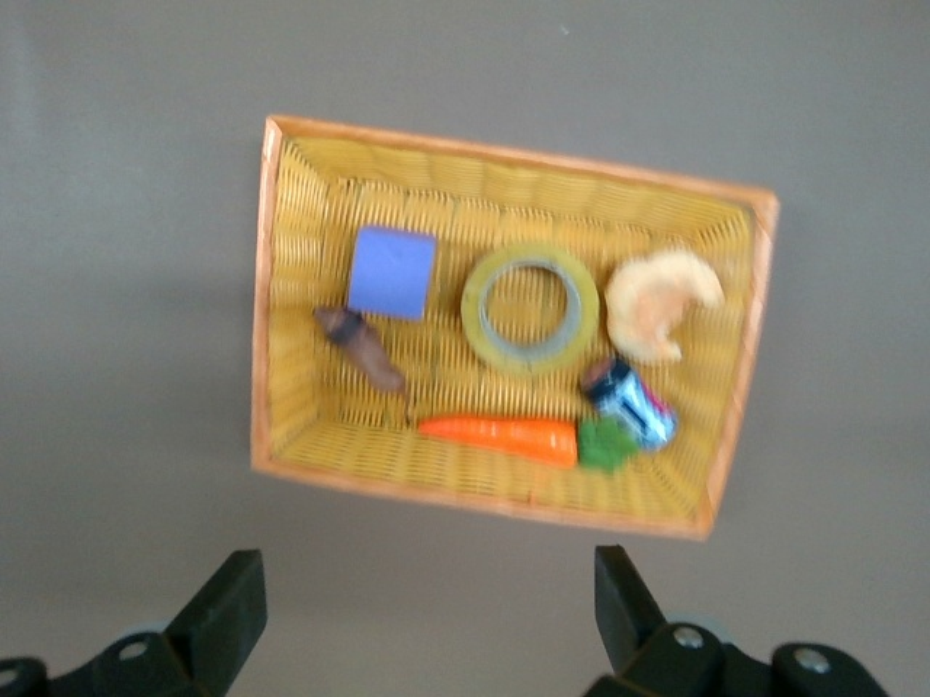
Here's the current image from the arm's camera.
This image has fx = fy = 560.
Sideways, where's the brown basket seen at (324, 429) compared to the fingertips? Tell me briefly.
Answer:
From here, 11.3 centimeters to the left.
Should the TCP slide left or right to align with the tape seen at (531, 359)? Answer in a sentence.
Answer:
That's right.
After going 80 centimeters forward, am I still short of the tape? Reply YES or NO.
Answer:
NO
